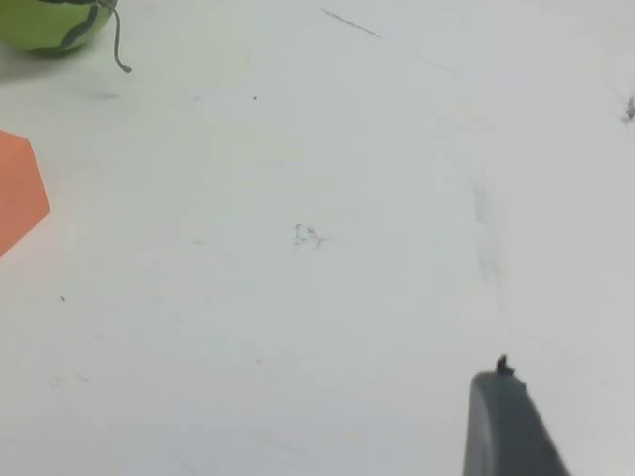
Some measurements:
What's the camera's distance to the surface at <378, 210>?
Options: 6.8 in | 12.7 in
12.7 in
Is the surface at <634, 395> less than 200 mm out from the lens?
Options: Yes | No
No
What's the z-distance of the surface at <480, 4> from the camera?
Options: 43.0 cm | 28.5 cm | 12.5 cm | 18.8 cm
43.0 cm
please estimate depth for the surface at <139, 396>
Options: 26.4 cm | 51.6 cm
26.4 cm
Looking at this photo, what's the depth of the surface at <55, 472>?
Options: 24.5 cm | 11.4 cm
24.5 cm
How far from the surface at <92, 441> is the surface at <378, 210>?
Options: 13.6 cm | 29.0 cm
13.6 cm
